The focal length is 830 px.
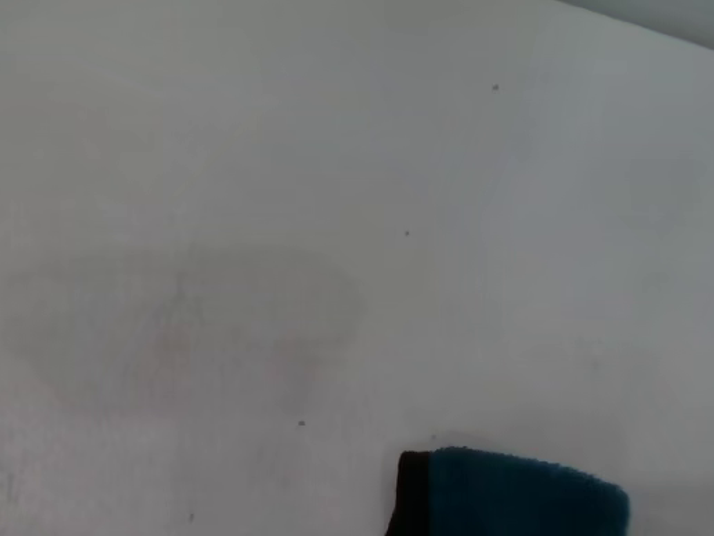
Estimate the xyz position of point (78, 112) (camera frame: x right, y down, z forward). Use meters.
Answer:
(-0.106, -0.059, 0.318)

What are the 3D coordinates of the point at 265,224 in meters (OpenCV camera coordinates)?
(-0.032, -0.015, 0.295)

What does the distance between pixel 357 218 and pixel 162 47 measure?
0.372 ft

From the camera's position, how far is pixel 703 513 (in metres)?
0.267

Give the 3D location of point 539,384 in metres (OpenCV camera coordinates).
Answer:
(0.060, 0.038, 0.276)

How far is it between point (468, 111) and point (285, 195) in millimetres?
84

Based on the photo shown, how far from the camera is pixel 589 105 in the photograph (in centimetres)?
34.3

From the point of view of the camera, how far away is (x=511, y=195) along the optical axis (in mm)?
313

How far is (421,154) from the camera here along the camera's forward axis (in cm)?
31.8

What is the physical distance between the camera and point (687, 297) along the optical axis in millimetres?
301

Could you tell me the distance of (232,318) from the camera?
27.5 cm

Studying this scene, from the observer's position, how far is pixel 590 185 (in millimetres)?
321

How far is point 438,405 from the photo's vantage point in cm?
26.7

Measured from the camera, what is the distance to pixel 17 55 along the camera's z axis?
1.094 feet

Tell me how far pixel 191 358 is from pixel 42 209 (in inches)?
3.16

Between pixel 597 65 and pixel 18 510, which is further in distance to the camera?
pixel 597 65

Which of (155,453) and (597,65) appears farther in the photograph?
(597,65)

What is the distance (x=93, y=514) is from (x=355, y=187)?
14.2 cm

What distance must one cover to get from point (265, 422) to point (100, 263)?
0.081 metres
